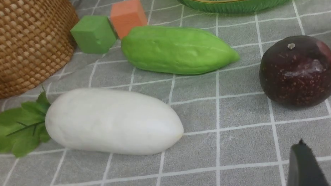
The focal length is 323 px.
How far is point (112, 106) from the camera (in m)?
0.269
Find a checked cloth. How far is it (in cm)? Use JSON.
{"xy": [225, 133], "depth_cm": 27.8}
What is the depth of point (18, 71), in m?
0.370
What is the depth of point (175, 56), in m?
0.316
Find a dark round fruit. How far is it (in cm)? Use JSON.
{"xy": [298, 71], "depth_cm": 25.3}
